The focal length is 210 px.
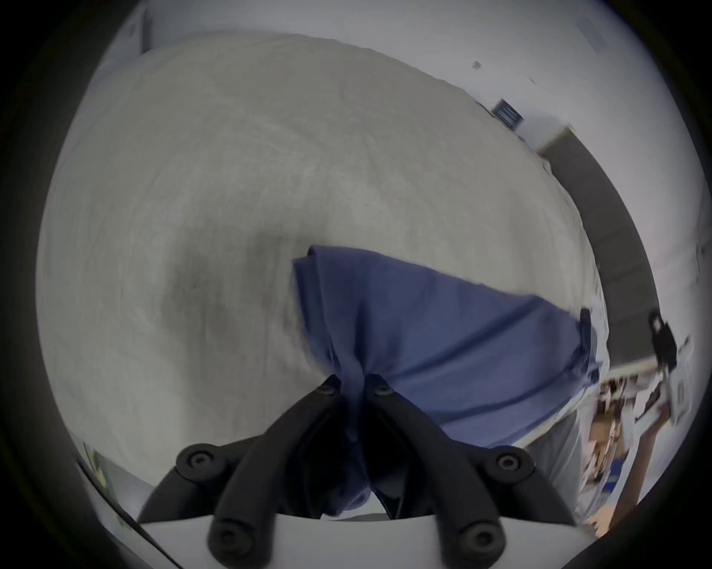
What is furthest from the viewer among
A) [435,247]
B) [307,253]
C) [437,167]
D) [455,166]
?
[455,166]

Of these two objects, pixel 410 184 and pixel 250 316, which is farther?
pixel 410 184

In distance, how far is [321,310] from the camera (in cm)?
11.7

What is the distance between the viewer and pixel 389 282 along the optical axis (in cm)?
13.8

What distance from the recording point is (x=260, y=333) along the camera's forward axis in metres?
0.11

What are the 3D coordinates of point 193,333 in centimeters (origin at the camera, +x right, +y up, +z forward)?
(-9.1, -2.7, 9.3)

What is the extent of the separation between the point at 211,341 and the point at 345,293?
0.08 metres

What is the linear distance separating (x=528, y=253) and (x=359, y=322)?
0.31 m

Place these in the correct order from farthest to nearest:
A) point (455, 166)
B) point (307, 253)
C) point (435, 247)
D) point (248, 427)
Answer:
1. point (455, 166)
2. point (435, 247)
3. point (307, 253)
4. point (248, 427)

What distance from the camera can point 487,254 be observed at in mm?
206

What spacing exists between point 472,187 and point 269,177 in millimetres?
249

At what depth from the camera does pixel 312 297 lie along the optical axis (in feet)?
0.39

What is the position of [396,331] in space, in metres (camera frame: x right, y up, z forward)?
(0.026, -0.030, 0.132)

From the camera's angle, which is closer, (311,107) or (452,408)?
(452,408)

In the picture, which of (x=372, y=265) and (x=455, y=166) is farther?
(x=455, y=166)

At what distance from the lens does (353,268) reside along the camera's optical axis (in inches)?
5.16

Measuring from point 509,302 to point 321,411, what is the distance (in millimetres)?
217

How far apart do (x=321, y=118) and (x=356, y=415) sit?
258 mm

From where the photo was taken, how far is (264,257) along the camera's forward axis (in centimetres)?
12.0

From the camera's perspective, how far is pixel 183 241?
4.03 inches

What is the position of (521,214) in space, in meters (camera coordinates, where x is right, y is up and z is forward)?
(0.294, 0.127, 0.287)

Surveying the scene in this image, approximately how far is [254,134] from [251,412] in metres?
0.21

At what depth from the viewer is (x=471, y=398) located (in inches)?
5.79
